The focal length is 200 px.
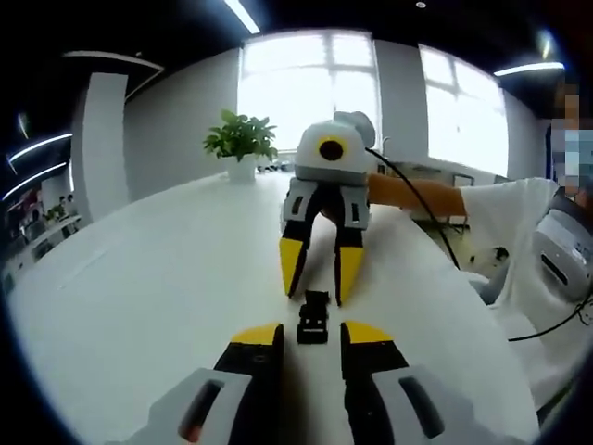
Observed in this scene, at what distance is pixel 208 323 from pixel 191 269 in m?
0.097

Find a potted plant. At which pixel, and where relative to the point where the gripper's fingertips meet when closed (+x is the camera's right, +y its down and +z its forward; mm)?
(240, 139), offset (-291, -476, 654)

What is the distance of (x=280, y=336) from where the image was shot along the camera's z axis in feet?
0.336

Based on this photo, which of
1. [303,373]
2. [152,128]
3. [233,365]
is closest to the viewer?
[233,365]

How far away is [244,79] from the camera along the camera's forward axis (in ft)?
6.008

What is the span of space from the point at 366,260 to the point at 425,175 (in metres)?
2.380

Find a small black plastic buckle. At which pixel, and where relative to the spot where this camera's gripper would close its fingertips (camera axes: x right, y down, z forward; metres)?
(313, 317), offset (0.009, 0.012, 0.013)

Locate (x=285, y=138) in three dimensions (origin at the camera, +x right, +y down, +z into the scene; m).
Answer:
(-0.234, -1.141, 2.149)

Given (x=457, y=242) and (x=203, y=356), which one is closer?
(x=203, y=356)

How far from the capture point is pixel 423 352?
0.100m

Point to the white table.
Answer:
(148, 279)

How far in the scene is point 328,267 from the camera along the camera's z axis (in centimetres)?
20.9

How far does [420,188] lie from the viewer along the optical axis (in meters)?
0.295

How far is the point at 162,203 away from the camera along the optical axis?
57.6cm

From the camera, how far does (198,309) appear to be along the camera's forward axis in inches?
5.81

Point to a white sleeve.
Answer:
(519, 222)

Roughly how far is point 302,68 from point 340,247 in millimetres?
2562

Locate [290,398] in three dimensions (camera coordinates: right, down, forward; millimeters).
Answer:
(-9, 93, 83)

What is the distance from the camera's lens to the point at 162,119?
1.998 m

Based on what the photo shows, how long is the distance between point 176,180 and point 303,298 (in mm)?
3066

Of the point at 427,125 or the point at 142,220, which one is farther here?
the point at 427,125
